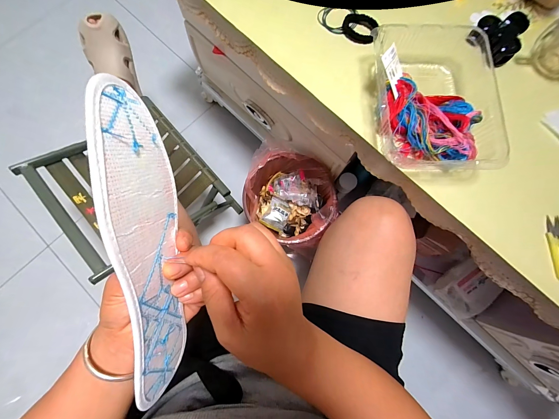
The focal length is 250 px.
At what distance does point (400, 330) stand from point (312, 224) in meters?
0.293

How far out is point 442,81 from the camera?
1.352ft

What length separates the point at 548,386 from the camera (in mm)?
633

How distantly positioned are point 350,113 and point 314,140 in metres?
0.216

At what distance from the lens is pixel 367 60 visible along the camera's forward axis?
42.3cm

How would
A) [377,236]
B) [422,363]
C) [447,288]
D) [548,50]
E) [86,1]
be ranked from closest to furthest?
[377,236], [548,50], [447,288], [422,363], [86,1]

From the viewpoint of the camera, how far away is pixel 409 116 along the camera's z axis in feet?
1.229

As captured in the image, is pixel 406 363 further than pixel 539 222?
Yes

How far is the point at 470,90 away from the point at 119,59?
0.761 meters

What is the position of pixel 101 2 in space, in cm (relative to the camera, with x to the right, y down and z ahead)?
(-77.1, -89.6, 108.7)

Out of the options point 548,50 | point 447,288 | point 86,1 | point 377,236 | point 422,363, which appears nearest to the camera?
point 377,236

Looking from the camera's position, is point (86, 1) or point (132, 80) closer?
point (132, 80)

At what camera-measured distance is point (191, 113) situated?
3.055ft

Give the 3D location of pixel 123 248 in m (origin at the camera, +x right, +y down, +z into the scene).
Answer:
(-0.095, 0.024, 0.152)

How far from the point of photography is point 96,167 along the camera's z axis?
13.5 centimetres

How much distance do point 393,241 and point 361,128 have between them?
0.605 feet

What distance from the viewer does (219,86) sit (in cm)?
77.1

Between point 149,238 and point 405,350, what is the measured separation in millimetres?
1085

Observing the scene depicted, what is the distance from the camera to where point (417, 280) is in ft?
2.382

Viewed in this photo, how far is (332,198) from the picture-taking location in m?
0.615

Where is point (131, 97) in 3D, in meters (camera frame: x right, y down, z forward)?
(-0.103, -0.078, 0.174)

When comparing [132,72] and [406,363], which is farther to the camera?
[406,363]

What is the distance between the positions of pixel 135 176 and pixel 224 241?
2.98 inches
